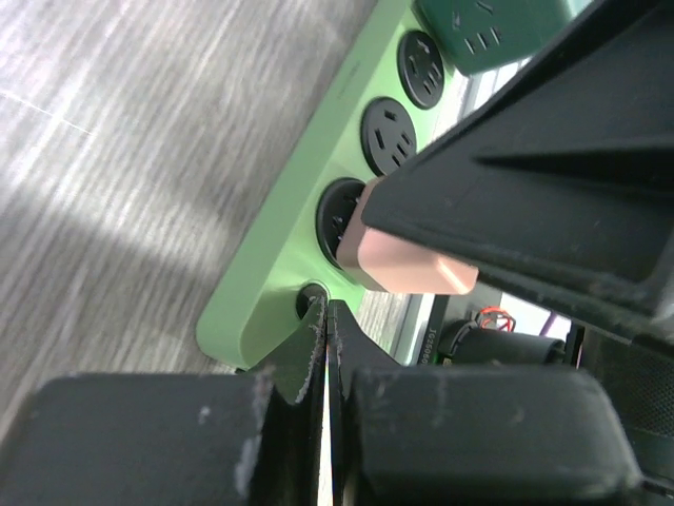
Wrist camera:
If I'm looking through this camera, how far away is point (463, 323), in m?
About 0.257 m
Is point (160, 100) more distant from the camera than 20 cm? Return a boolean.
False
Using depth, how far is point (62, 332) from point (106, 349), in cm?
About 1.4 cm
